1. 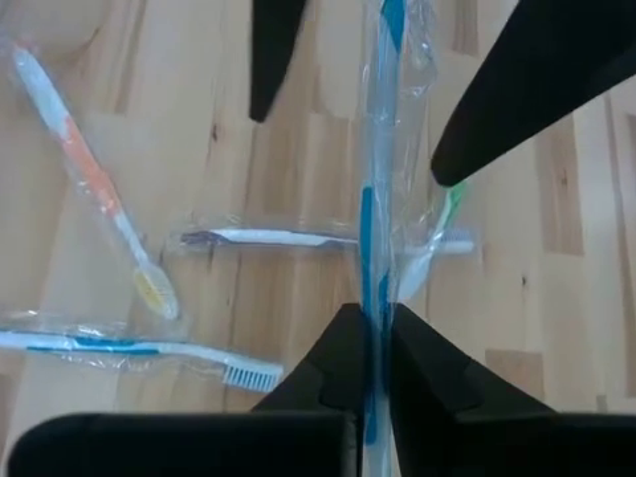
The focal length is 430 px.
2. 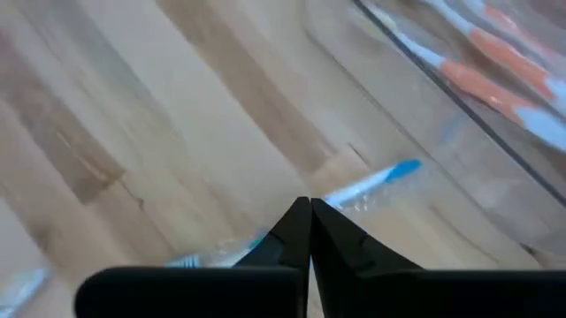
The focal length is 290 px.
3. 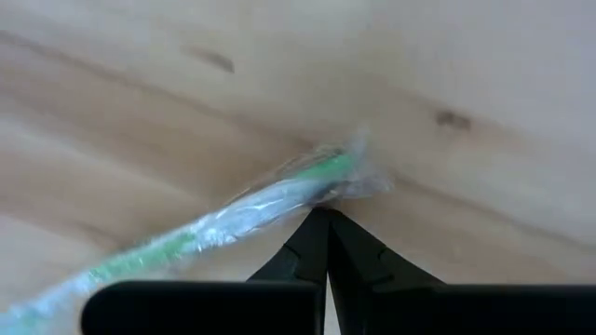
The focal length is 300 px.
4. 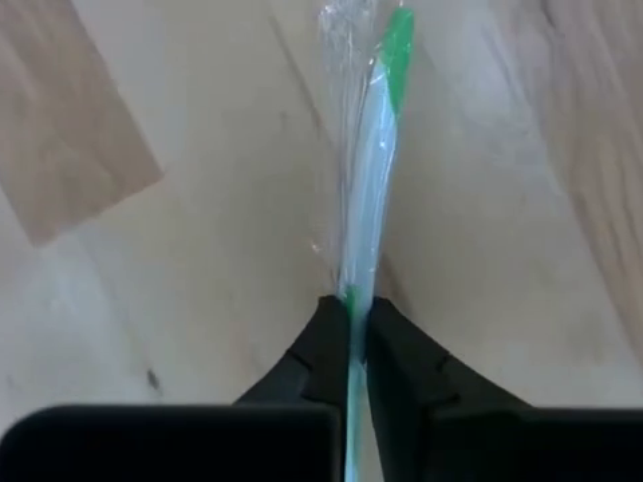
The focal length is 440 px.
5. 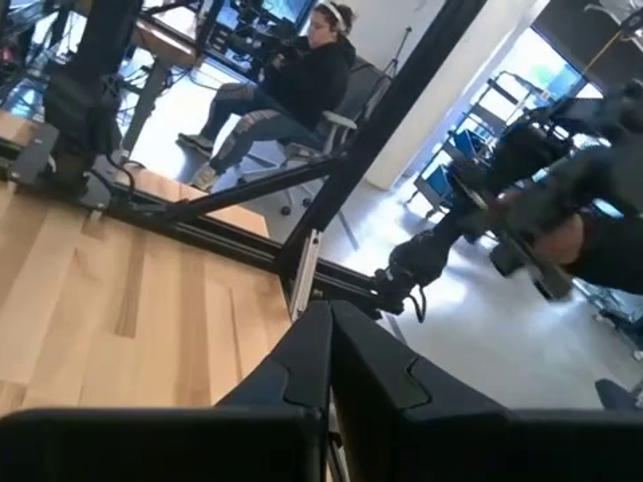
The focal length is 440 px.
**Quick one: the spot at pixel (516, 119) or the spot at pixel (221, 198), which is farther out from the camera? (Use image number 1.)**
The spot at pixel (221, 198) is further away.

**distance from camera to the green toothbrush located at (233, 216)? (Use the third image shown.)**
11 cm from the camera.

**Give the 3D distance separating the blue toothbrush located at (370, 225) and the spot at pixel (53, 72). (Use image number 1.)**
approx 24 cm

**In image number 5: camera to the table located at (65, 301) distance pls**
45 cm from the camera.

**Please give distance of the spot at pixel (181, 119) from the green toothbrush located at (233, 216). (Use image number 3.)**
Around 4 cm.

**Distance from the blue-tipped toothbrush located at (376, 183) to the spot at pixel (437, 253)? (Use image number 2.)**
Estimated: 6 cm.

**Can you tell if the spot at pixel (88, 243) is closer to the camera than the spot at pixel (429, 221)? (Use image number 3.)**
No

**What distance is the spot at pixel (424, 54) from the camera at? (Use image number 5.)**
59 cm from the camera.

